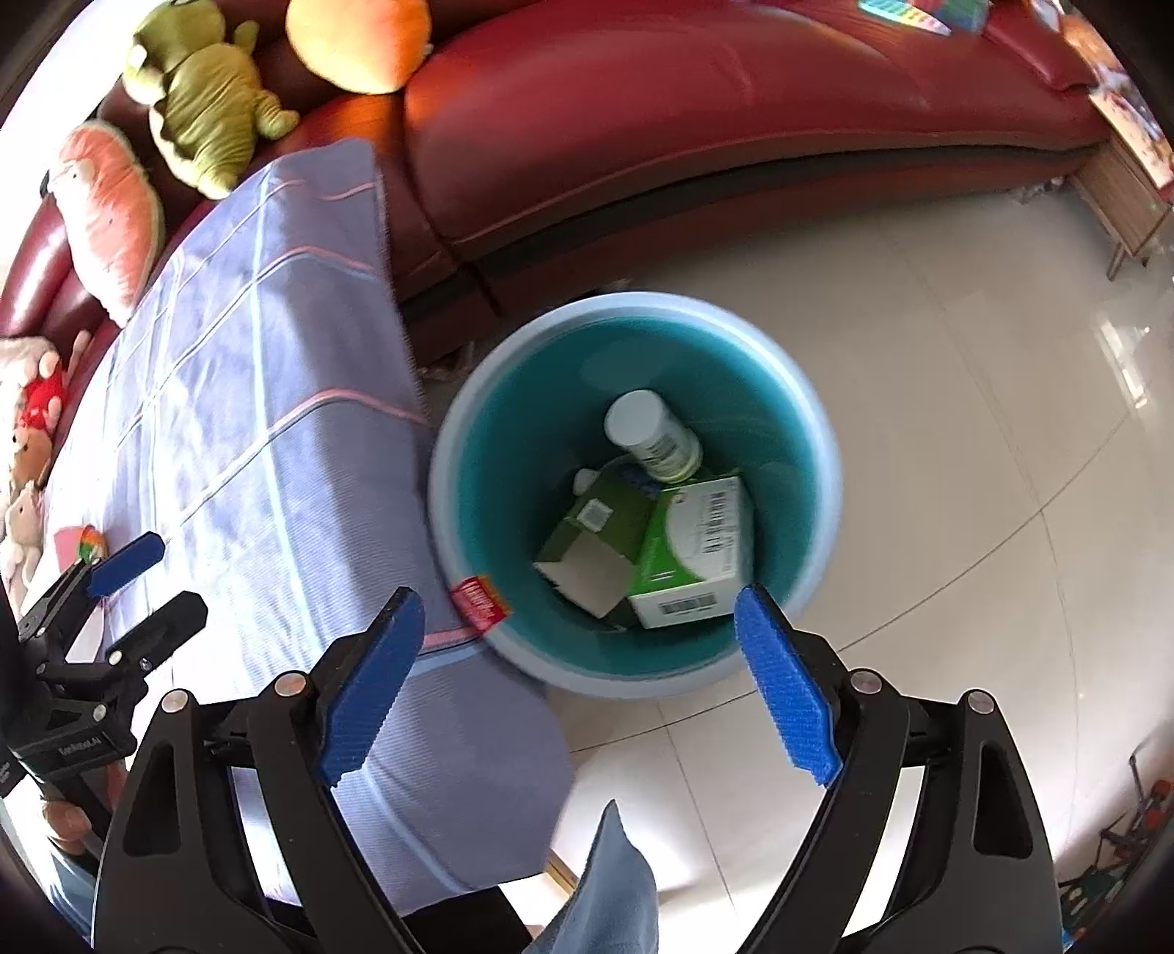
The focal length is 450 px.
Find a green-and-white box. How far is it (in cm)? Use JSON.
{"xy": [695, 564], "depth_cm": 28.0}
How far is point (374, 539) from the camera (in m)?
0.21
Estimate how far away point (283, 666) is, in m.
0.19
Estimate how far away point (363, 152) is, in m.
0.37
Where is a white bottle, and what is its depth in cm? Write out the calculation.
Position in the image: (637, 422)
Endpoints: (635, 456), (674, 417)
Apparent span = √((674 - 635)² + (456 - 417)²) = 55 px
Real span ≈ 4.5 cm
Depth = focal length × real span / apparent span = 450 × 4.5 / 55 = 36.8 cm
